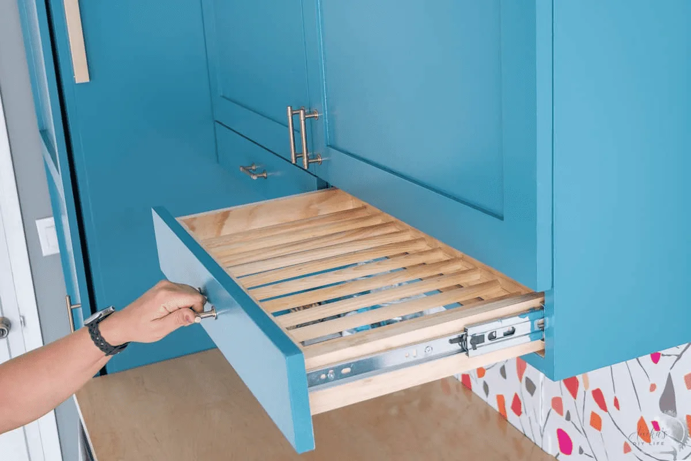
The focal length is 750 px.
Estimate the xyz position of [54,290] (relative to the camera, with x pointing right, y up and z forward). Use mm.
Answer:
(-866, -177, 2234)

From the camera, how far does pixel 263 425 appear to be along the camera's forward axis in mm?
1639

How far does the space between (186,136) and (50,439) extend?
110 cm

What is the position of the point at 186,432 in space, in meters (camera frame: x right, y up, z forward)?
(-0.34, -0.44, 1.62)

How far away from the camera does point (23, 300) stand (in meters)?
2.19

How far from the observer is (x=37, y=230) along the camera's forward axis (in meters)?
2.18

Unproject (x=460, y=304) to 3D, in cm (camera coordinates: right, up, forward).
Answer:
(14, -9, 90)

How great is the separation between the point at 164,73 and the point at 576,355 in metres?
1.34

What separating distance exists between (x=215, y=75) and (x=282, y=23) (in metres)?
0.55

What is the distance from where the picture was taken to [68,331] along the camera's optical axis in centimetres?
226

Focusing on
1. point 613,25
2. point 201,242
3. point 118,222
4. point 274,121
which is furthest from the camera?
point 118,222

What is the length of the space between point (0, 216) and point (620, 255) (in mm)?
1852

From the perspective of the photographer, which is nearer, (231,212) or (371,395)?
(371,395)

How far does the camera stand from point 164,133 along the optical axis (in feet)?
6.09

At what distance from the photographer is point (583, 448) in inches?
54.2

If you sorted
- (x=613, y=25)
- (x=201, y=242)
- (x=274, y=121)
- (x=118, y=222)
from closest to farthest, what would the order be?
(x=613, y=25) < (x=201, y=242) < (x=274, y=121) < (x=118, y=222)

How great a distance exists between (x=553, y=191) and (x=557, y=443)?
0.89 metres

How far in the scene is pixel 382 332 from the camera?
30.0 inches

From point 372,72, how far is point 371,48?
0.10ft

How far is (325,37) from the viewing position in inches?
43.7

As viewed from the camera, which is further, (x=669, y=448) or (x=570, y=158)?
(x=669, y=448)

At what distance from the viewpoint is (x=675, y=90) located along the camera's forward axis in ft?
2.48

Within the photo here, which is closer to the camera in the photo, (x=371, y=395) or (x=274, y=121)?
(x=371, y=395)
